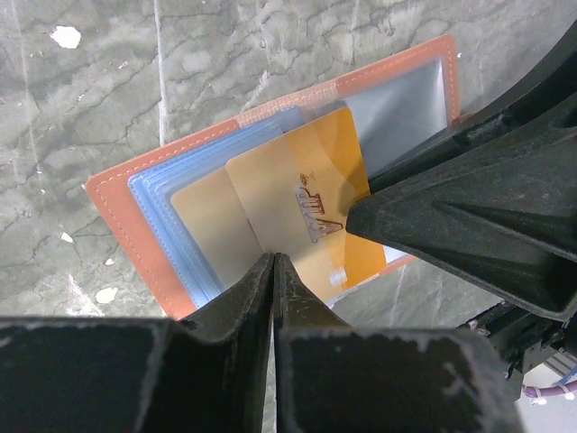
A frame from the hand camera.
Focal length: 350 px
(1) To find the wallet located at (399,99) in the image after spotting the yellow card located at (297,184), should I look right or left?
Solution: Right
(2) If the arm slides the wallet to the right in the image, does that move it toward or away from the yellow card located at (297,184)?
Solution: Away from
